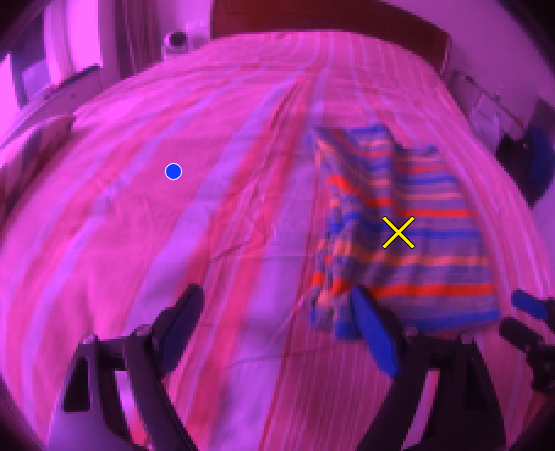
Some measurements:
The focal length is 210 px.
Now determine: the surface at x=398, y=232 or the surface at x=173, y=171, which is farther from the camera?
The surface at x=173, y=171.

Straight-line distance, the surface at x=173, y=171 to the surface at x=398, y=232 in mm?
226 millimeters.

